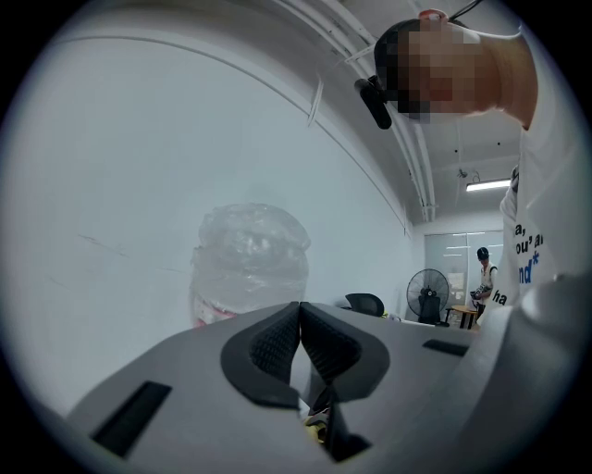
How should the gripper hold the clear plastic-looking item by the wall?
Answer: Gently, without squeezing hard
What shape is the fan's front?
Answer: The front of the fan is round.
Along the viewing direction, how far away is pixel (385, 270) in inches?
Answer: About 54.5 in.
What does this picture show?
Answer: A wide-angle view over a gripper with black jaws shows a white-walled room with a clear plastic-looking item, a fan, a chair, a person leaning in close and another person in the background.
